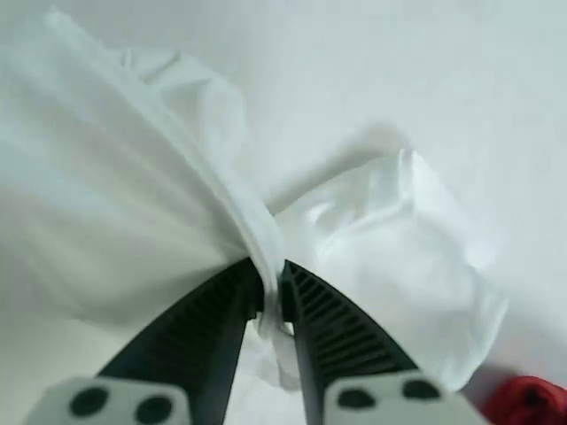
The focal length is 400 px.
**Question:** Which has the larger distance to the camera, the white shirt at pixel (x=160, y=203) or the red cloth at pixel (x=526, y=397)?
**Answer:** red cloth

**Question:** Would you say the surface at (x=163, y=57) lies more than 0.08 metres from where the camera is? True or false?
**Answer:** True

